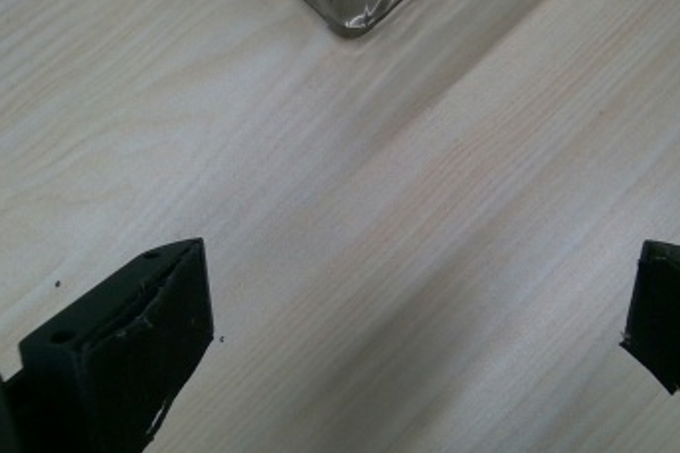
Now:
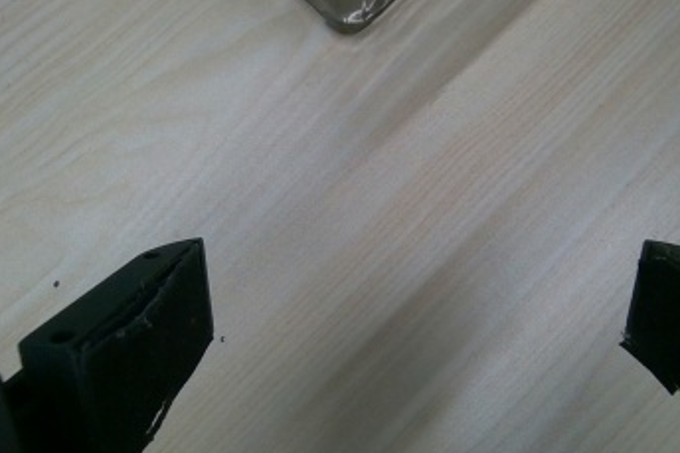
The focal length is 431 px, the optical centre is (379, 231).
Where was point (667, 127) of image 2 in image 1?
[667, 134]
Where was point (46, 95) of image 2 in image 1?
[50, 96]
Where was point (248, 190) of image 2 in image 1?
[249, 193]
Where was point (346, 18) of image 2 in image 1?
[349, 23]
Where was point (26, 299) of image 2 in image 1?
[28, 299]
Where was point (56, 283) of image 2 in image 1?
[57, 283]
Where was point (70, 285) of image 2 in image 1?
[71, 285]
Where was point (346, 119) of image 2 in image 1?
[348, 123]
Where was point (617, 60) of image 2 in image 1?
[618, 66]
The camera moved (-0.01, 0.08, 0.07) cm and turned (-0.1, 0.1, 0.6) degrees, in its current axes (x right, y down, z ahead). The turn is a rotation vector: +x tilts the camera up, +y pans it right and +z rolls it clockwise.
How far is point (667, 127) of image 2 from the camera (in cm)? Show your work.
Same point in image 1: (667, 134)
Lens distortion: small
Corrected for the turn = (667, 134) rotated by (0.1, -0.1, -0.6) degrees = (665, 130)
Disparity in y = 130 - 127 = 3 px, too small to triangulate
Depth by eye ≈ 16.2 cm
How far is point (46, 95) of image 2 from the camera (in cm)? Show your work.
Same point in image 1: (50, 96)
Lens distortion: small
Corrected for the turn = (50, 96) rotated by (0.1, -0.1, -0.6) degrees = (47, 98)
Disparity in y = 98 - 95 = 3 px, too small to triangulate
Depth by eye ≈ 15.6 cm
